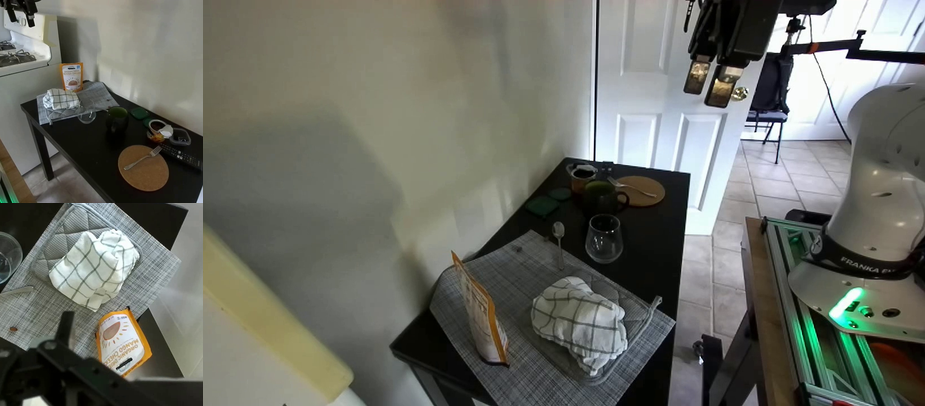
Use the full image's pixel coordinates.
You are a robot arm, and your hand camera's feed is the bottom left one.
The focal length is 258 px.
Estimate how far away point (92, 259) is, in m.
0.527
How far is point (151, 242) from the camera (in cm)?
59.0
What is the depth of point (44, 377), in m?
0.115
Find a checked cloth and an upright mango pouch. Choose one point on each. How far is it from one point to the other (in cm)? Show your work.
Checked cloth: pixel (94, 268), depth ≈ 52.8 cm
Upright mango pouch: pixel (125, 343), depth ≈ 58.0 cm
Difference across the image ≈ 17.9 cm
Depth difference = 58.0 − 52.8 = 5.2 cm
Total distance = √(difference across the image² + depth difference²) = √(17.9² + 5.2²) = 18.6 cm
